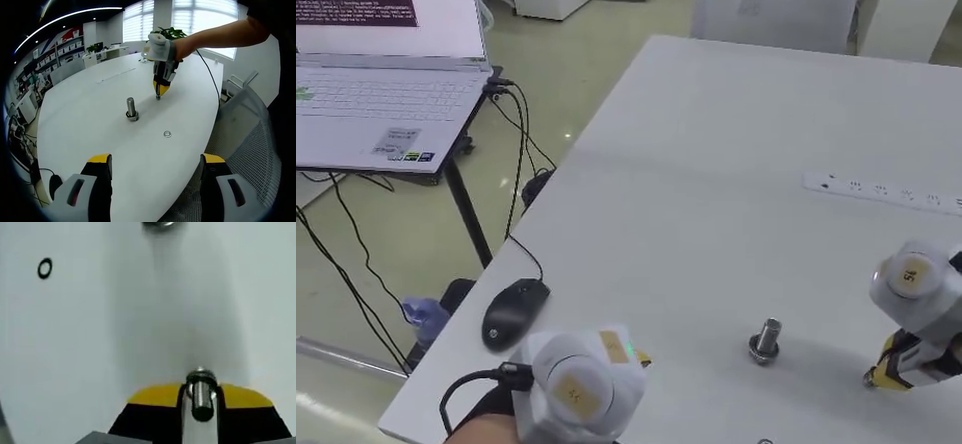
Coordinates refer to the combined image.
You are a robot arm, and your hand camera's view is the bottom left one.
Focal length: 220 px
Q: What is the distance between the spot at column 174, row 352 and the spot at column 35, row 294, measured point to point, in cm? Leave out the unit.
A: 13.0
Q: depth check: the spot at column 218, row 376 beyond the spot at column 35, row 294? Write 1 for yes and 0 for no.
A: 0
Q: how far away is the spot at column 103, row 280 from the camera in this shot
Use cm. Leave out the unit.
A: 16.0
Q: how far apart the spot at column 218, row 376 and the spot at column 40, row 385
Use cm. Leave out the unit.
A: 14.8
Q: From where this photo was taken, how far away is the spot at column 40, row 385, in cm? Leave out the unit.
A: 17.5
